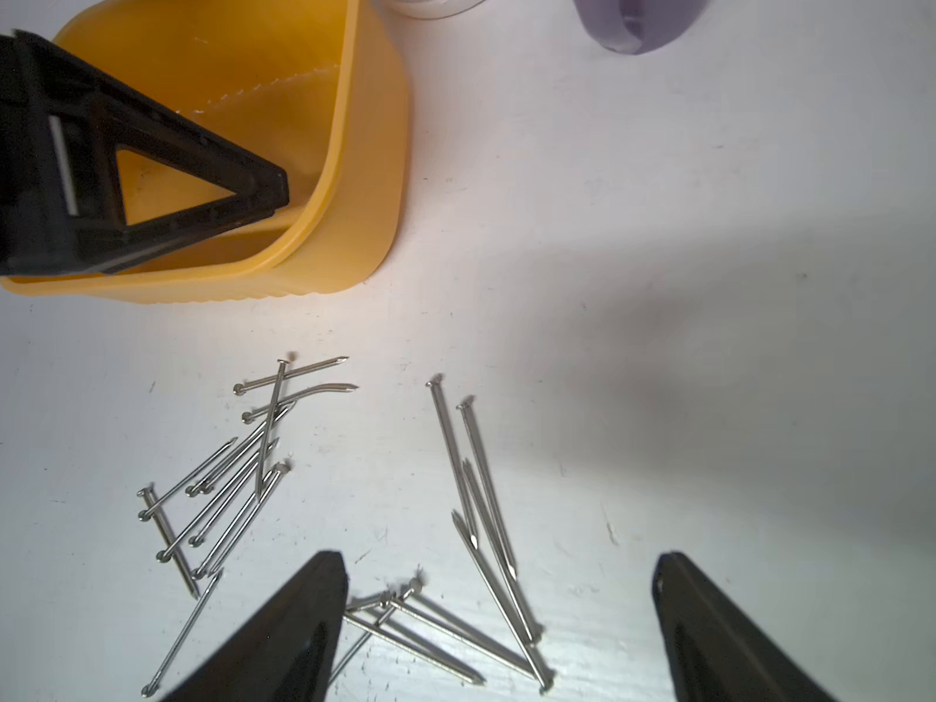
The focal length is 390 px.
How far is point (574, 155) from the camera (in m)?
0.197
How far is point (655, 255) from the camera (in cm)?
17.7
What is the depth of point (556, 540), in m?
0.171
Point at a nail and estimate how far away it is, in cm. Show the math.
Location: (143, 515)
Edge pixels: (139, 519), (234, 442)
Apparent span = √((234 - 139)² + (519 - 442)²) = 122 px
Real span ≈ 7.4 cm
Depth = focal length · real span / apparent span = 390 · 7.4 / 122 = 23.7 cm
